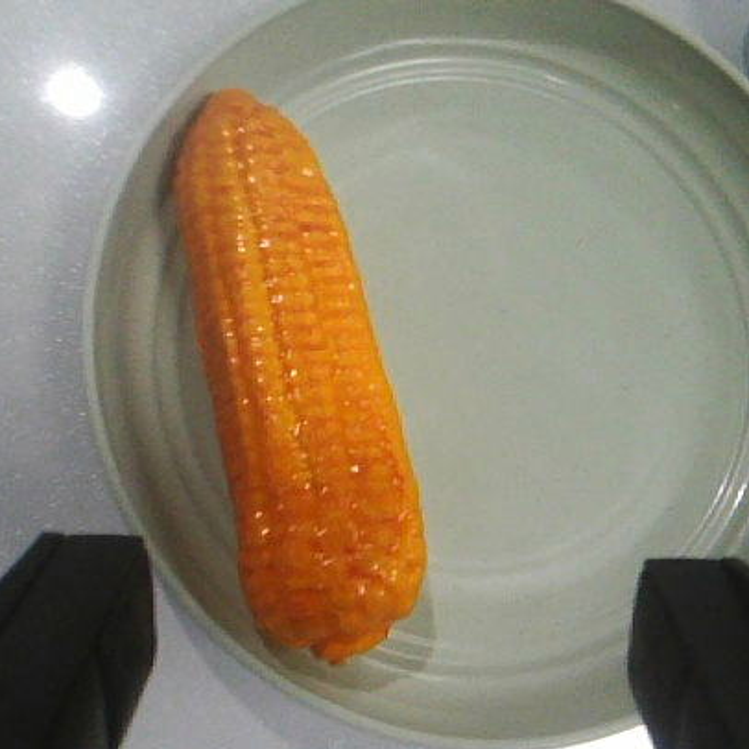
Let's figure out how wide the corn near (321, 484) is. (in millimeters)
39 mm.
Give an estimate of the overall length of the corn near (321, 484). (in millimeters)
134 mm.
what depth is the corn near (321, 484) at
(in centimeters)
19.4 cm.
